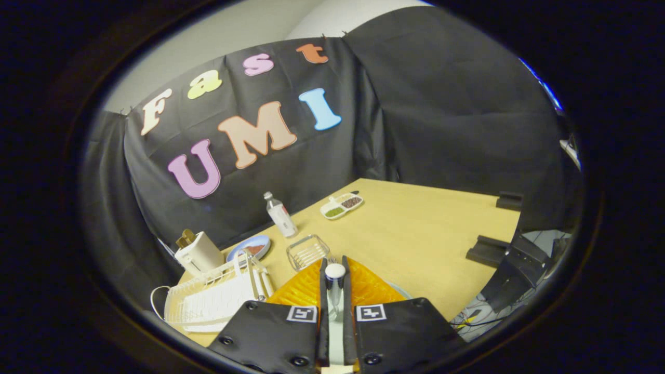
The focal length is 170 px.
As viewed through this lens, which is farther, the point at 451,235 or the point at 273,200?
the point at 273,200

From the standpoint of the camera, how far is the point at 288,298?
7.5 centimetres

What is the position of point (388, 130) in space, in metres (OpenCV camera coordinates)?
(0.344, -0.486, 1.020)

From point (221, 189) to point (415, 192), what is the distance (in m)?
0.94

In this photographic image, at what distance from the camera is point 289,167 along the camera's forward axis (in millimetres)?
922

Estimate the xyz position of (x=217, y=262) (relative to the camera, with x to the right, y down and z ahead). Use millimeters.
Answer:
(-432, 285, 457)

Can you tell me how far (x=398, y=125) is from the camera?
37.15 inches

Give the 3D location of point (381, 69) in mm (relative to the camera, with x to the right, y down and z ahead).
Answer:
(283, -904, 769)

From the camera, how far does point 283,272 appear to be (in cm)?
40.1

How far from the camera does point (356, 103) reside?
0.93 m

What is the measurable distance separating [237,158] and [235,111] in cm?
32.6

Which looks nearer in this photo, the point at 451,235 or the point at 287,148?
the point at 451,235

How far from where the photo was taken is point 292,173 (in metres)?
0.94

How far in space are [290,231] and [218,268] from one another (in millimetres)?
292

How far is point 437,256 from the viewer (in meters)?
0.28

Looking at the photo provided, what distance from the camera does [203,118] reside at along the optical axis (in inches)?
25.17

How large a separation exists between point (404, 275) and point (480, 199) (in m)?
0.35

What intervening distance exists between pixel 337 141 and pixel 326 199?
1.332 feet

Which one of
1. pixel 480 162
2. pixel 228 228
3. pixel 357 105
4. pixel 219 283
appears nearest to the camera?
pixel 219 283

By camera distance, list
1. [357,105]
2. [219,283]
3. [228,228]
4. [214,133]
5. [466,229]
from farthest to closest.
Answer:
[357,105] > [228,228] > [214,133] > [219,283] > [466,229]

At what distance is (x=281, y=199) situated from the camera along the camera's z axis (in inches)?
37.02

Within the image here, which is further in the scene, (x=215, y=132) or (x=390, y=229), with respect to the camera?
(x=215, y=132)

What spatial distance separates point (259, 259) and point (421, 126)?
3.478 ft
